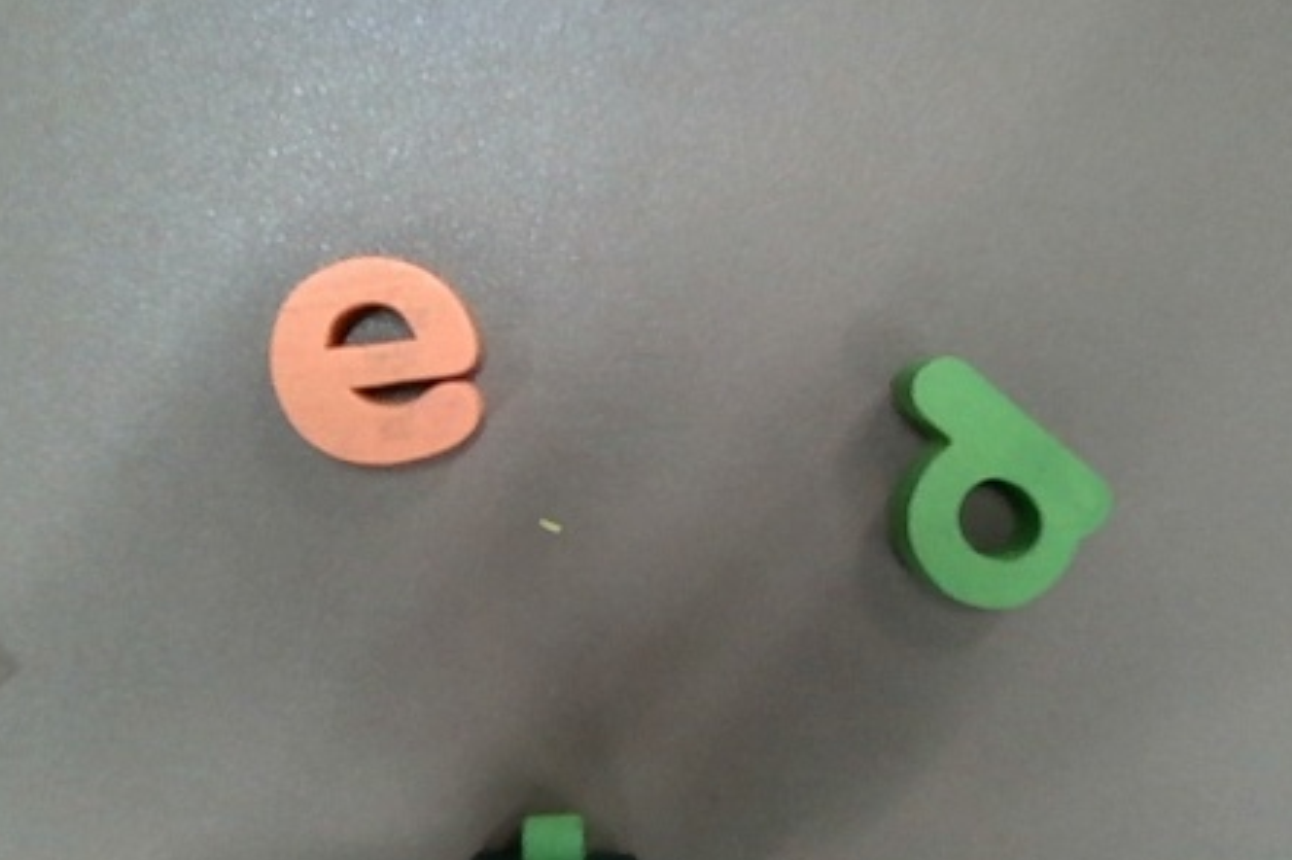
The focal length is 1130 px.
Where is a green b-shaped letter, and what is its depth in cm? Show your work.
Location: (993, 447)
Edge pixels: (907, 561), (1028, 419)
Size in the image = sqrt((1028 - 907)^2 + (561 - 419)^2) = 187 px
Real size ≈ 2.4 cm
Depth = focal length * real size / size in the image = 1130 * 2.4 / 187 = 14.5 cm
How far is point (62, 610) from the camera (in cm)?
14.8
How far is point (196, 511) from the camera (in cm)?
14.7
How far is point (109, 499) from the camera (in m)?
0.15
